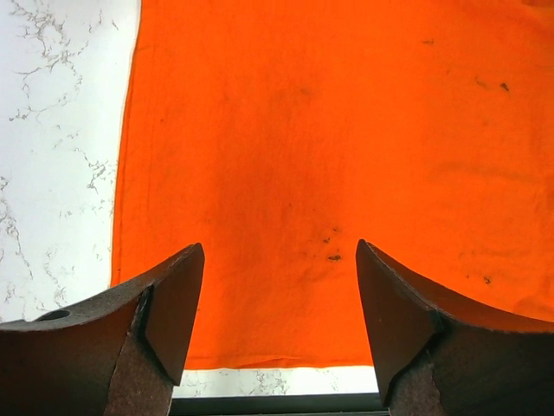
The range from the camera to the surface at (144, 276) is 0.106 metres.
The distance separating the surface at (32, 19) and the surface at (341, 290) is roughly 0.378 metres.
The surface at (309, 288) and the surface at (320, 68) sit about 0.222 metres from each other.
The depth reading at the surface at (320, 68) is 0.342 metres.
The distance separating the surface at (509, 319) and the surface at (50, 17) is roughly 0.387 metres.
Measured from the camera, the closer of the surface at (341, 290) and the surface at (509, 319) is the surface at (509, 319).
